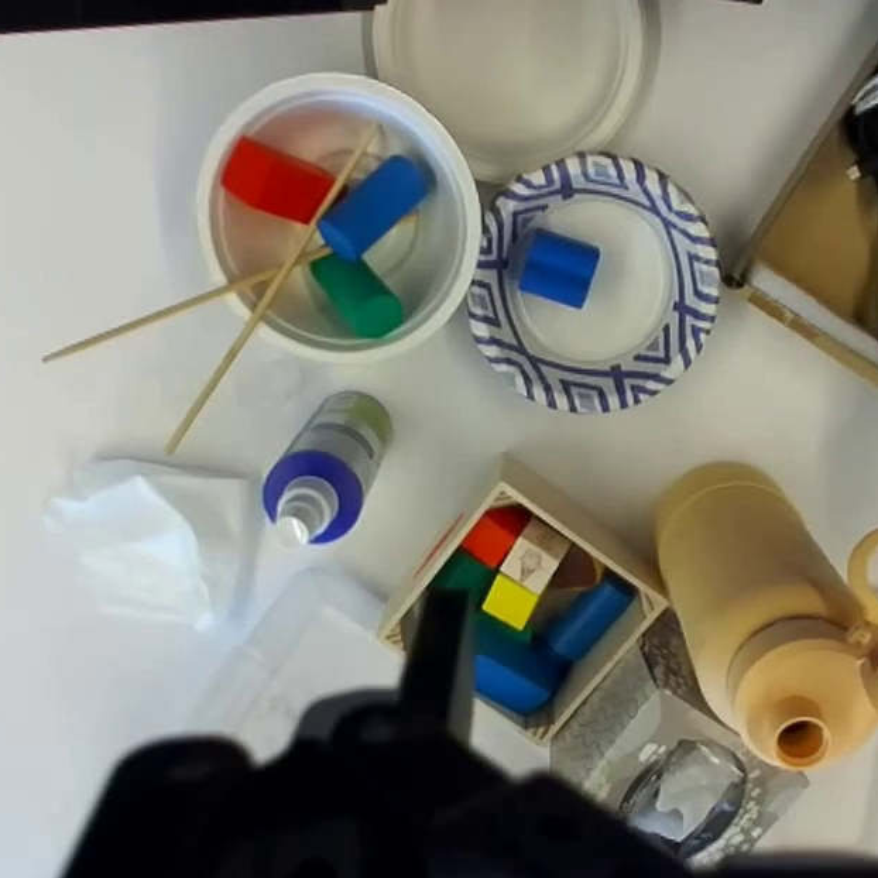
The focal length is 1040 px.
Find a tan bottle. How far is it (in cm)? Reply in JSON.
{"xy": [808, 654], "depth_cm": 48.3}
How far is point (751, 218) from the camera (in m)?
0.619
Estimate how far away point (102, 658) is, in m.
0.704
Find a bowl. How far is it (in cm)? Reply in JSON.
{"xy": [305, 117], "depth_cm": 56.4}
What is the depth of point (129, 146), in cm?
59.4
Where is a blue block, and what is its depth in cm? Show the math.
Pixel: (387, 195)
Opposite edges: (331, 247), (419, 165)
Span in pixels = √((419 − 331)² + (247 − 165)²) = 120 px
True span ≈ 6.7 cm
Depth = focal length × true span ÷ span in pixels = 1040 × 6.7 ÷ 120 = 58.1 cm
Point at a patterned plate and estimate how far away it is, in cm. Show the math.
Pixel: (569, 383)
Opposite edges: (569, 412), (624, 156)
Span in pixels = √((624 − 569)² + (412 − 156)²) = 262 px
True span ≈ 14.8 cm
Depth = focal length × true span ÷ span in pixels = 1040 × 14.8 ÷ 262 = 58.7 cm
